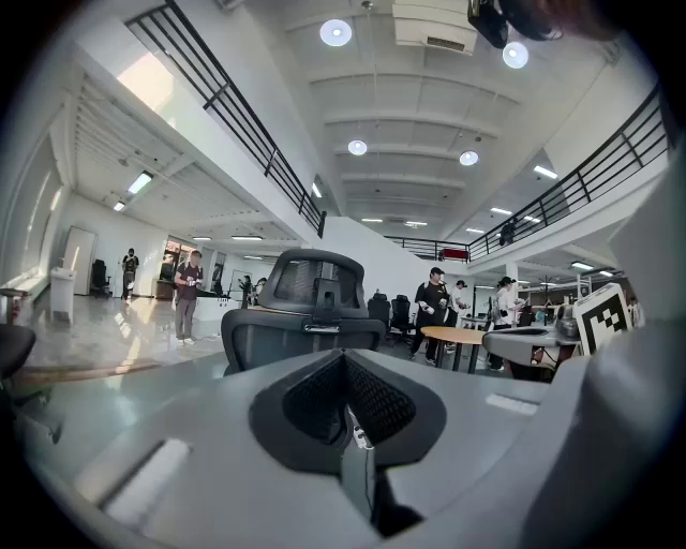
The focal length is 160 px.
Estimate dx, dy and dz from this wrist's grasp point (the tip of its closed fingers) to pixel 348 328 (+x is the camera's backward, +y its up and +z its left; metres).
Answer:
(-0.327, -0.109, -0.010)

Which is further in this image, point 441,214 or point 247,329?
point 441,214

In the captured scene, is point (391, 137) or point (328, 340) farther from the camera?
point (391, 137)

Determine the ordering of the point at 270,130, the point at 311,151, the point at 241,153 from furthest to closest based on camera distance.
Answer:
the point at 311,151 → the point at 270,130 → the point at 241,153

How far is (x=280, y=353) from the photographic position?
1.227 feet

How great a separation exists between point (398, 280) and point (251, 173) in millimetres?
4149

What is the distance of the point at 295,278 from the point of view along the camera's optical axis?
0.442 m

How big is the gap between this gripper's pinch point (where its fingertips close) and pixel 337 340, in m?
0.353

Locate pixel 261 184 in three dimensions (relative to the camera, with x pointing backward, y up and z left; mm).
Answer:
(-2115, 1294, 1226)

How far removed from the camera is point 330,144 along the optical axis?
4.573 meters

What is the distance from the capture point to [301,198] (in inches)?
147.65

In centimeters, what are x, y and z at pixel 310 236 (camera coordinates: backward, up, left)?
(-418.1, 91.3, 85.4)

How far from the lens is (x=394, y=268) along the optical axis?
14.695 feet

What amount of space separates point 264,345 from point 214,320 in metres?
5.248

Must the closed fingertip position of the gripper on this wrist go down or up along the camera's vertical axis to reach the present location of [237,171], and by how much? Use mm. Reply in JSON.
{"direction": "up", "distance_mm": 1319}

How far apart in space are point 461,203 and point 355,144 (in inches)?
218.53

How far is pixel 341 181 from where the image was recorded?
6.457 m

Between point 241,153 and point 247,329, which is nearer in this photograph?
point 247,329

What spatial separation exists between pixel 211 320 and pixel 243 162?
14.441ft

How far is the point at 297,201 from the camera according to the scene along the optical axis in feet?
11.877

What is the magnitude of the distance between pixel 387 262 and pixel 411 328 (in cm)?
196.7

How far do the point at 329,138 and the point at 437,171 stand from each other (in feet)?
13.698

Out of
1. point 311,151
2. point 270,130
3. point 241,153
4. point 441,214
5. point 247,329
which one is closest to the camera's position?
point 247,329

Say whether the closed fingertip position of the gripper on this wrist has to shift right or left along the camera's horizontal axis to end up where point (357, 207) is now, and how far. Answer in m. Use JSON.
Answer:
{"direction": "right", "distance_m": 0.800}

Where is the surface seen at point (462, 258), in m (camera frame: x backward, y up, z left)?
(-5.690, 0.482, -4.882)

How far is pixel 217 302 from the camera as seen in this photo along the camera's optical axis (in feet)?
13.354

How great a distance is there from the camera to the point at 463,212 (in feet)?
19.412
